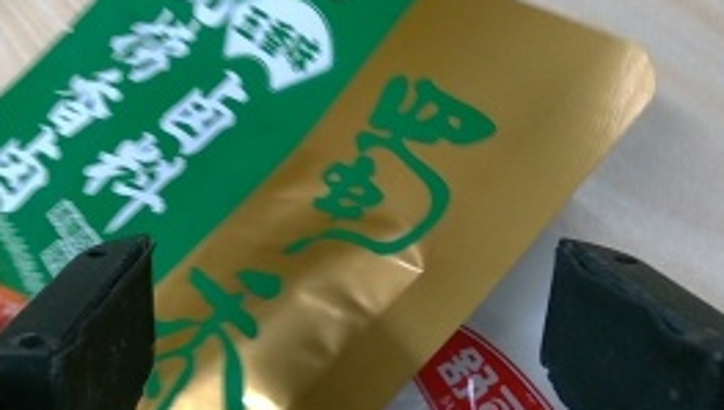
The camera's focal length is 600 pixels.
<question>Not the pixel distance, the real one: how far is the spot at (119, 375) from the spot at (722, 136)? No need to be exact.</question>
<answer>15 centimetres.</answer>
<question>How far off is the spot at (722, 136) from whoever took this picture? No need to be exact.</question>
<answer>16 centimetres.</answer>
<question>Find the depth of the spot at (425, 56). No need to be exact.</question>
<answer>14 centimetres.</answer>
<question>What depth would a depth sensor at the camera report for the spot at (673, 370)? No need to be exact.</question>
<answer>7 centimetres.</answer>
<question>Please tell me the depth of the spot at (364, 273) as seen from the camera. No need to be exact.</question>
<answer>12 centimetres.</answer>
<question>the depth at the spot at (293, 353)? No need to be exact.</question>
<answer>12 centimetres.</answer>
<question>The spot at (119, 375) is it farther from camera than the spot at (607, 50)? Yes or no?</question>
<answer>No.</answer>
